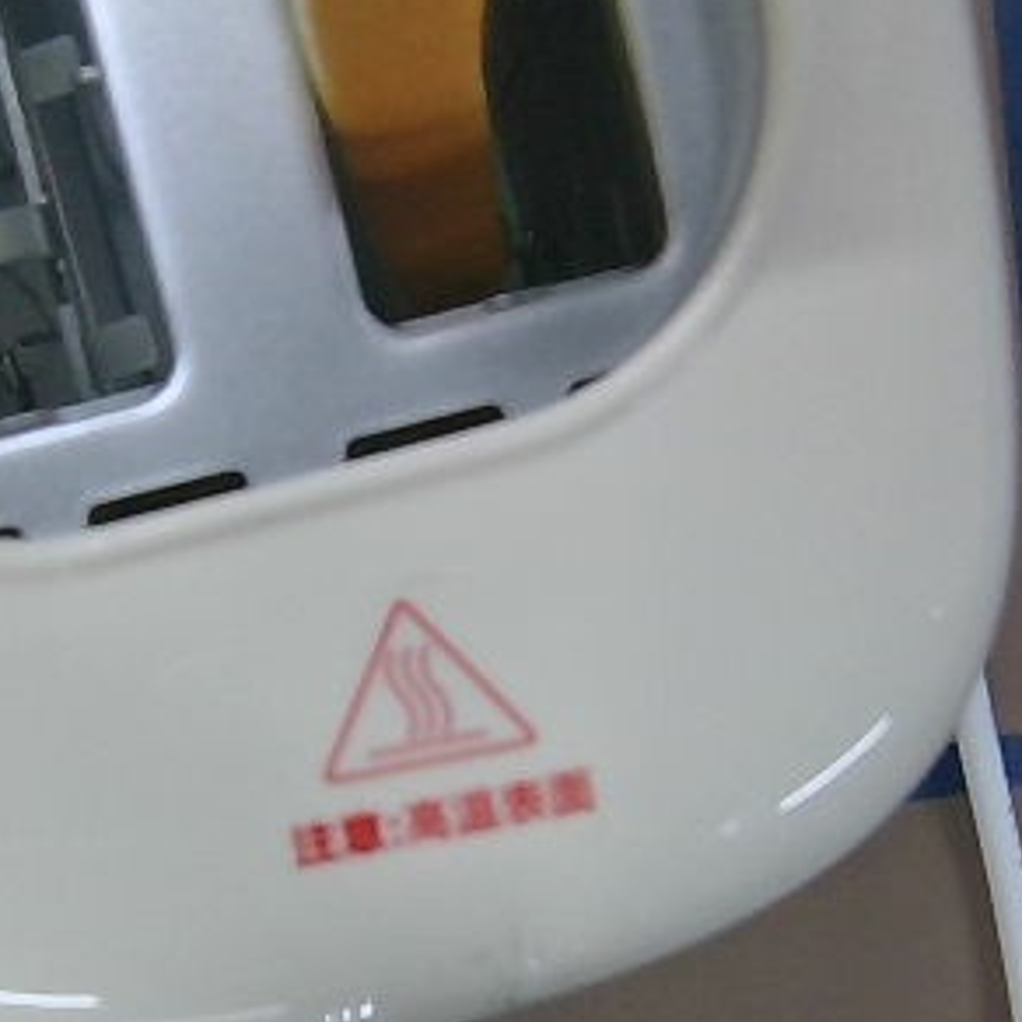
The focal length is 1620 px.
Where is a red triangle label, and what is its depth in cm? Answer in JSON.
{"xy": [428, 708], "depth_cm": 13.2}
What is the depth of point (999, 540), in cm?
13.7
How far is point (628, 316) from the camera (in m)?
0.134
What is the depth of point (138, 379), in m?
0.142
